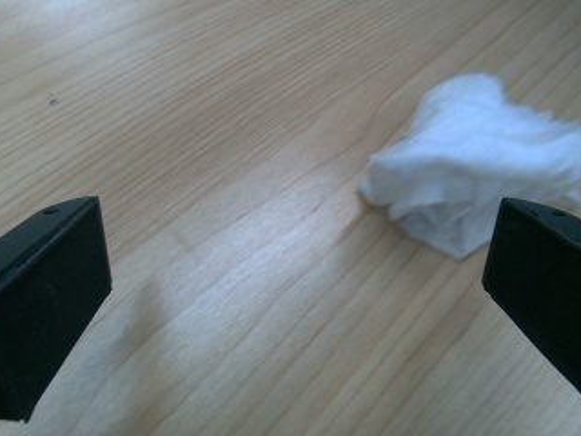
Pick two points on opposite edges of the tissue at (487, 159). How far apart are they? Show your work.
Real size ≈ 4.8 cm
Endpoints: (440, 249), (517, 105)
Apparent size = √((517 − 440)² + (249 − 105)²) = 163 px
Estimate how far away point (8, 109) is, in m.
0.144
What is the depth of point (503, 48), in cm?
17.1
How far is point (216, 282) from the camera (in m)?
0.121
